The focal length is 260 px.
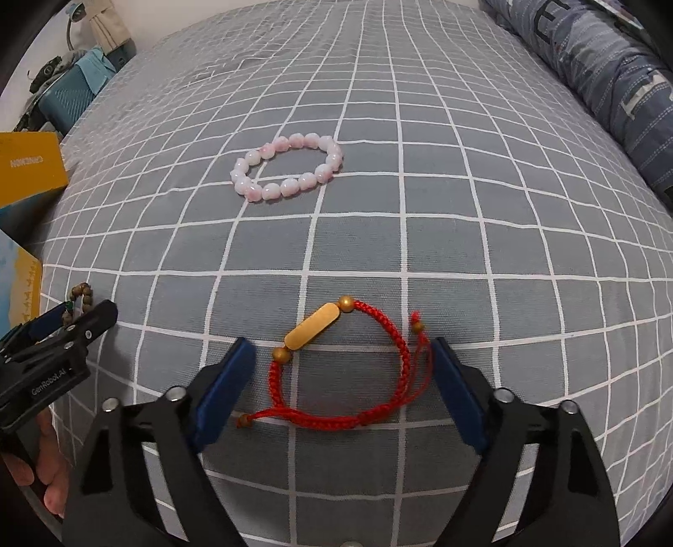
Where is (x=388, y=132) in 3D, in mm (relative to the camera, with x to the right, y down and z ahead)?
(36, -113, 183)

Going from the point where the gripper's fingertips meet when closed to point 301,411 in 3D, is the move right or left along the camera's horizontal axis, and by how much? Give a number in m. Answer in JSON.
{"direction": "left", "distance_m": 0.020}

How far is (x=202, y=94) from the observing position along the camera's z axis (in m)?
0.27

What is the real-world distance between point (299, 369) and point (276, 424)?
1.14 inches

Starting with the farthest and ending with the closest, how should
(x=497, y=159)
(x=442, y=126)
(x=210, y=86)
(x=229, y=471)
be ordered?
(x=210, y=86) → (x=442, y=126) → (x=497, y=159) → (x=229, y=471)

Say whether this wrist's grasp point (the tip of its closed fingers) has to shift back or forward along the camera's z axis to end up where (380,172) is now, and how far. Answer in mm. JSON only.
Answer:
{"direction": "forward", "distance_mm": 32}

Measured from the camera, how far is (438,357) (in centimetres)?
9.8

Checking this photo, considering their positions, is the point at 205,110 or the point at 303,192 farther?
the point at 205,110

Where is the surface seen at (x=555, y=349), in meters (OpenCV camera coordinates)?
(0.120, 0.043, 0.105)

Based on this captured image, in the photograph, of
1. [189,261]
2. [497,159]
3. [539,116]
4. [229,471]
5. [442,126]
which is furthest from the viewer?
[539,116]

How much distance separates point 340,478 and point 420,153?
205mm

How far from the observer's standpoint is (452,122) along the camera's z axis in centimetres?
19.1

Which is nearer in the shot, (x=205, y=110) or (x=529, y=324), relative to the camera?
(x=529, y=324)

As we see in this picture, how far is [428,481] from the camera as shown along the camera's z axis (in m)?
0.09

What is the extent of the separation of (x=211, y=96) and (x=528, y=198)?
1.252ft

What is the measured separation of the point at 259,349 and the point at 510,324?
0.13m

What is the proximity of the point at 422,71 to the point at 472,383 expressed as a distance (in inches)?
14.44

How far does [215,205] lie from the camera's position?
15.7 cm

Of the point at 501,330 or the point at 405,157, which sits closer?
the point at 501,330

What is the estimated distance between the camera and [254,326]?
0.12 meters

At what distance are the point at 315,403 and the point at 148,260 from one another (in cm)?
14.3

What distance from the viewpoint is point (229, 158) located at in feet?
0.59

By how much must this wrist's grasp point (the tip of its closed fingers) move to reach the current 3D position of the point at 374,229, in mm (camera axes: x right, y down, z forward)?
(16, -61, 12)

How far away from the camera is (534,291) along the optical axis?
0.12 meters

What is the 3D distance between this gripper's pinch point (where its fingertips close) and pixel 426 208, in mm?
92

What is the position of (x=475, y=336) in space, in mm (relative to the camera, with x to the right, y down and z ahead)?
(65, 31, 113)

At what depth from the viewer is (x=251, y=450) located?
95 millimetres
